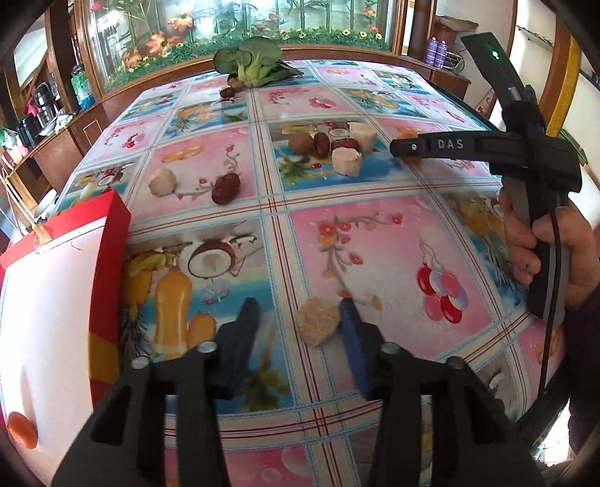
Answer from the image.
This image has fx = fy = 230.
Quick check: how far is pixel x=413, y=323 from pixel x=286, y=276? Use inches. 3.1 inches
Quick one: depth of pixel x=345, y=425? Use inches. 3.3 inches
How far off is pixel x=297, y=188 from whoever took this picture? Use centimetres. 17.7 centimetres
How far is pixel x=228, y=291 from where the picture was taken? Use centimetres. 12.8 centimetres
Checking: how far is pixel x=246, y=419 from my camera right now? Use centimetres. 8.6 centimetres
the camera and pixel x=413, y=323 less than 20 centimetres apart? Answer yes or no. yes
